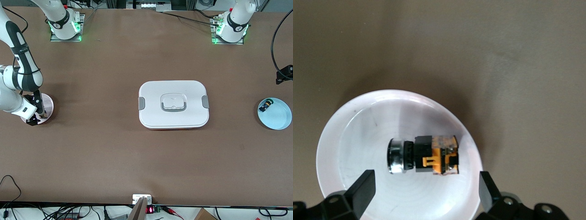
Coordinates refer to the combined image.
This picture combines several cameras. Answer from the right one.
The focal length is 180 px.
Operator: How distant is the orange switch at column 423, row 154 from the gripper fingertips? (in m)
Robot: 0.020 metres
